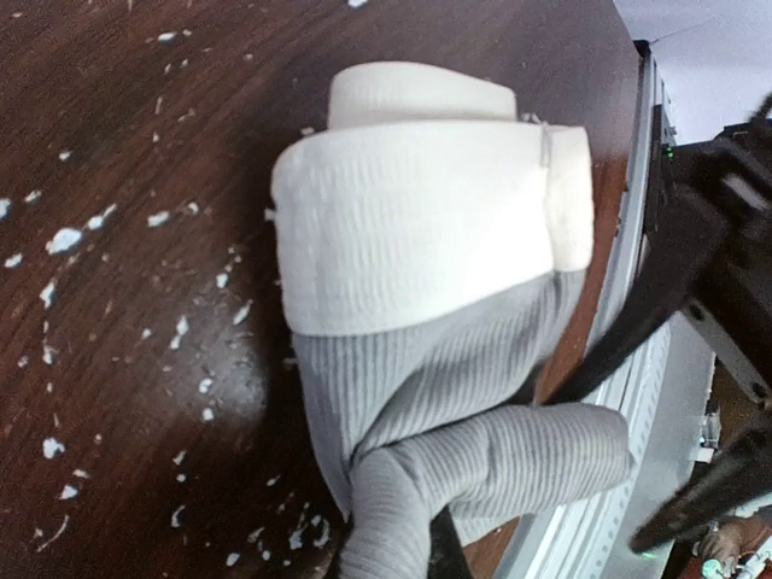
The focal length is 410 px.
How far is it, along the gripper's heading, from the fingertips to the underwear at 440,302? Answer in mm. 8 mm.
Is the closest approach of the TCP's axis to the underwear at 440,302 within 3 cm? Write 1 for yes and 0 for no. 0
